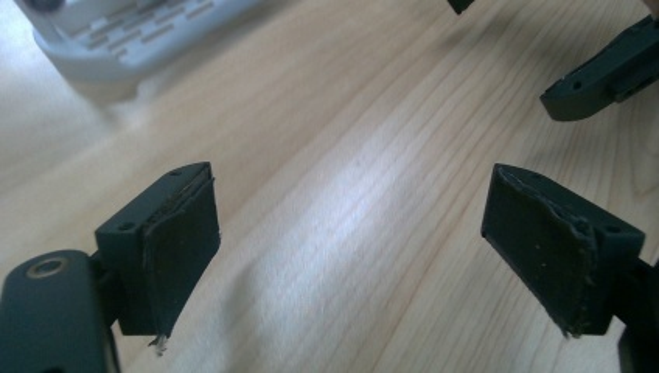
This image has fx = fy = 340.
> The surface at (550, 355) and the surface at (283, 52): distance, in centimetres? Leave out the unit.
18.8
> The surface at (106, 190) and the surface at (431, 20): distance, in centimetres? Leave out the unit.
20.8
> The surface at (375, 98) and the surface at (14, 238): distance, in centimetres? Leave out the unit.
16.8
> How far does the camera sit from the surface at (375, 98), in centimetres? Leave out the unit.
17.7
